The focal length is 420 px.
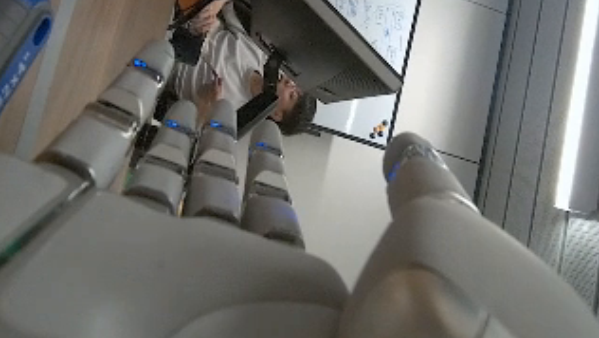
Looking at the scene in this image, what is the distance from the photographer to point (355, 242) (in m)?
2.28

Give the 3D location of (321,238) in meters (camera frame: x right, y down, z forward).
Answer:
(0.116, 0.323, 2.250)

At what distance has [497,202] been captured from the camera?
2224mm

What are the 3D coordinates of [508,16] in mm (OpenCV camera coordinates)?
(1255, -850, 2428)

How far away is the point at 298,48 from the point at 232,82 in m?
0.86

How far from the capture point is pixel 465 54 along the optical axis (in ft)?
7.85

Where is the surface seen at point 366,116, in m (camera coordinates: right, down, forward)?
(0.340, -0.250, 2.096)

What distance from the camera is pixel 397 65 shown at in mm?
2122

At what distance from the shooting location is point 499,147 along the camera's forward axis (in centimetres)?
229.4

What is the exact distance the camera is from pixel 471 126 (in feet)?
7.89

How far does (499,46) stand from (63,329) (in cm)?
276.1

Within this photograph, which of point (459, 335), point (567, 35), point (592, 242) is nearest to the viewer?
point (459, 335)

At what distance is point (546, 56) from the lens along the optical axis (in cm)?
208.8

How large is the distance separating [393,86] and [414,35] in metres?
1.64

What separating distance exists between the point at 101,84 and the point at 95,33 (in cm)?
4.9

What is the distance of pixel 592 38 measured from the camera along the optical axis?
1682 millimetres

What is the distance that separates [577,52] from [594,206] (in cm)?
58.7

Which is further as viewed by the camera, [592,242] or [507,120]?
[507,120]

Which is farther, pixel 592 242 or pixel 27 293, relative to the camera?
pixel 592 242

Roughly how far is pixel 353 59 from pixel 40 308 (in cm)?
65.1

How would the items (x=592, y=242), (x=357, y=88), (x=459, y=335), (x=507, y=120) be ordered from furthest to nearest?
(x=507, y=120)
(x=592, y=242)
(x=357, y=88)
(x=459, y=335)

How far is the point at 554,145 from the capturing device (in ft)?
6.37

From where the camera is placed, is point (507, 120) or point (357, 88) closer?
point (357, 88)
